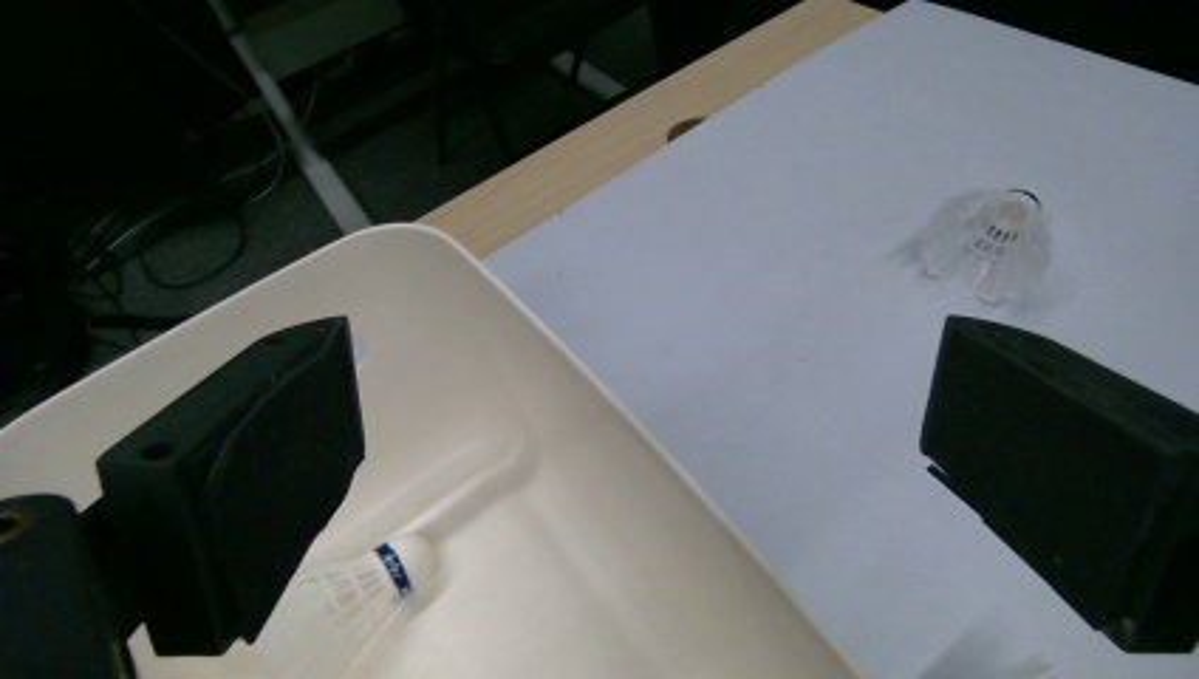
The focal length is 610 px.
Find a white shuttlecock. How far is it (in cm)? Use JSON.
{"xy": [985, 241], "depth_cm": 36.7}
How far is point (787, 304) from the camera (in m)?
0.36
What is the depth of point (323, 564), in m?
0.29
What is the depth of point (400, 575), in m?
0.29
